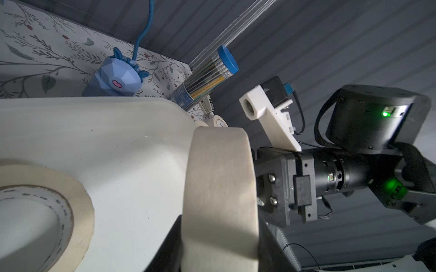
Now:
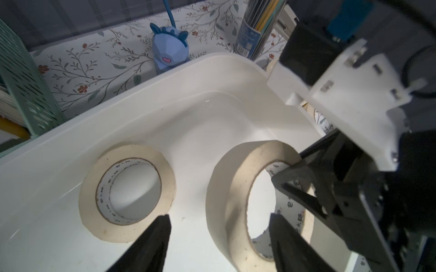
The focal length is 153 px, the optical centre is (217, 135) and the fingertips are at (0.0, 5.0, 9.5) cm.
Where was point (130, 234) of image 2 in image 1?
out of view
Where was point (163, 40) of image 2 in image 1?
[123, 68]
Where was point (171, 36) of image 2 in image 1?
[132, 69]
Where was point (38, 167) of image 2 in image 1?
out of view
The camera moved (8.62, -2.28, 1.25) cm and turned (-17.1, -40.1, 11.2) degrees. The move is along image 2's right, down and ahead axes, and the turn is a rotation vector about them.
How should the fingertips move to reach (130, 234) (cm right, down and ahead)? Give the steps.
Same point in image 1: out of view, so can't triangulate
Depth ≈ 19.4 cm
Right of the camera ≈ -11.1 cm
Down from the camera ≈ 11.8 cm
Offset = (right, down, depth) - fingertips = (-11.1, 11.8, 19.4) - (0.0, 5.0, 9.5) = (-11.1, 6.8, 9.9) cm
Would closing now pinch that exact spot? no
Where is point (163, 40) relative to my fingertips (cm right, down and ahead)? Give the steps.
Same point in image 1: (123, 68)
Lens distortion: small
Corrected for the turn = (123, 68) rotated by (17.1, 40.1, -11.2) degrees = (220, 32)
Shift in x = 220 - 163 = 57 px
Pixels from centre = 220 - 217 = 3 px
Depth = (focal length * move right - pixels from centre * move ahead) / shift = (153 * 8.62 - 3 * 1.25) / 57 = (1318.86 - 3.75) / 57 = 1315.11 / 57 = 23.1 cm
Right of the camera ≈ -8.3 cm
Down from the camera ≈ -13.4 cm
Offset = (right, down, depth) - fingertips = (-8.3, -13.4, 23.1) - (0.0, 5.0, 9.5) = (-8.3, -18.4, 13.6) cm
Would closing now pinch that exact spot? no
